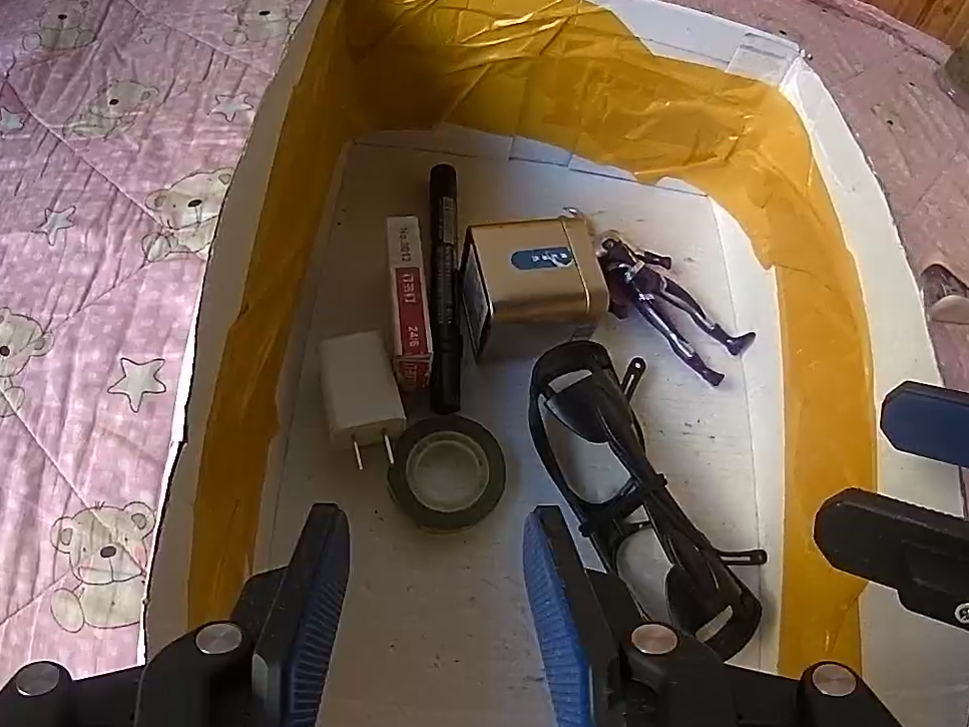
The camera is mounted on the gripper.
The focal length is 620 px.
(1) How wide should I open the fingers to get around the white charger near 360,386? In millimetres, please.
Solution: around 30 millimetres
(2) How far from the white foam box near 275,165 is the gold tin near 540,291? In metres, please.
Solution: around 0.113 metres
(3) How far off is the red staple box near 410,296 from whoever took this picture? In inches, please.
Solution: around 9.8 inches
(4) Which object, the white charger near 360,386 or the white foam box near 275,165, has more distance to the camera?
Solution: the white charger
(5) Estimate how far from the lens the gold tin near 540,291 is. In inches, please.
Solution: around 9.5 inches
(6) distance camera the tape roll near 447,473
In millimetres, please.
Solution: around 250 millimetres
